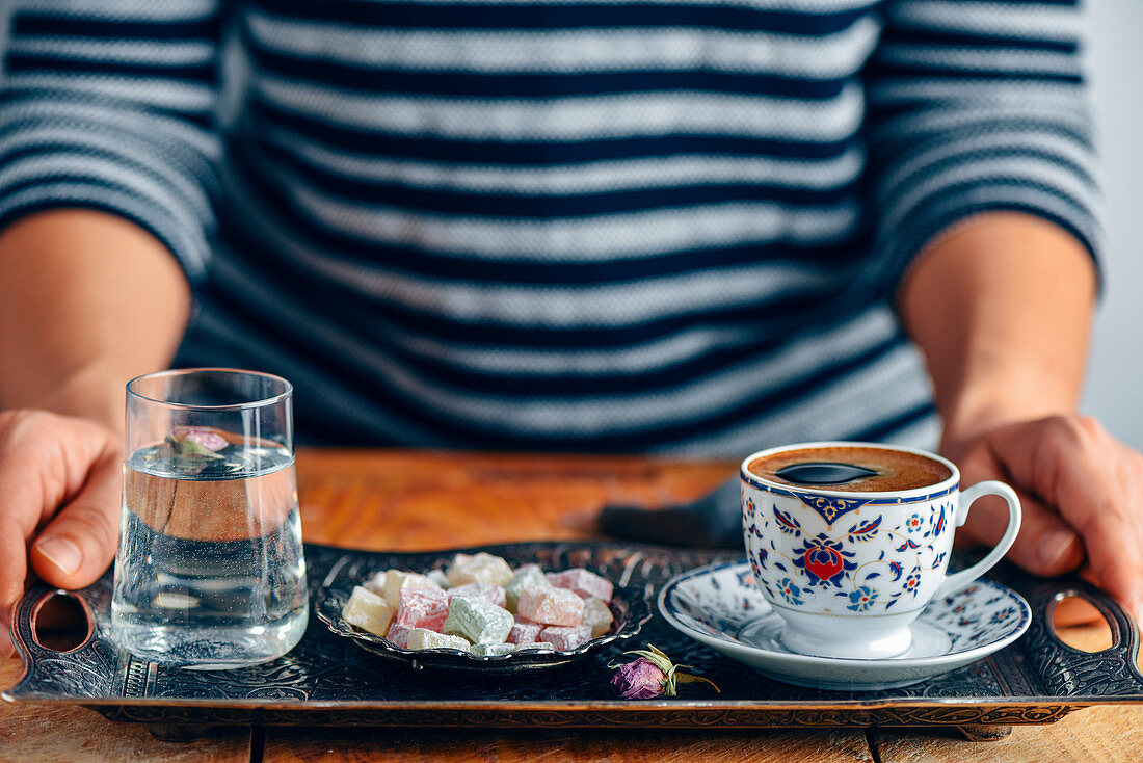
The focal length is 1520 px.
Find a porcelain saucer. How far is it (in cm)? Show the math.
Pixel: (758, 630)
Endpoints: (665, 616), (1018, 637)
Size in pixels = √((1018 − 665)² + (637 − 616)²) = 354 px
Actual size ≈ 11.6 cm
Distance = focal length × actual size ÷ size in pixels = 1520 × 11.6 ÷ 354 = 49.8 cm
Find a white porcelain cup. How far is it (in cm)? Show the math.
Pixel: (858, 551)
Endpoints: (751, 566), (1018, 531)
Size in pixels = √((1018 − 751)² + (566 − 531)²) = 269 px
Actual size ≈ 8.4 cm
Distance = focal length × actual size ÷ size in pixels = 1520 × 8.4 ÷ 269 = 47.5 cm
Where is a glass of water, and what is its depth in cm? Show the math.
Pixel: (209, 522)
Endpoints: (209, 368), (209, 668)
Size in pixels = 668 − 368 = 300 px
Actual size ≈ 9.3 cm
Distance = focal length × actual size ÷ size in pixels = 1520 × 9.3 ÷ 300 = 47.1 cm
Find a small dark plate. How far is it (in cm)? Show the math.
Pixel: (503, 663)
Endpoints: (318, 617), (633, 636)
Size in pixels = √((633 − 318)² + (636 − 617)²) = 316 px
Actual size ≈ 9.6 cm
Distance = focal length × actual size ÷ size in pixels = 1520 × 9.6 ÷ 316 = 46.2 cm
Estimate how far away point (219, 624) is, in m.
0.47
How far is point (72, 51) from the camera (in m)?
0.74
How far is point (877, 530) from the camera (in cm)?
46.6
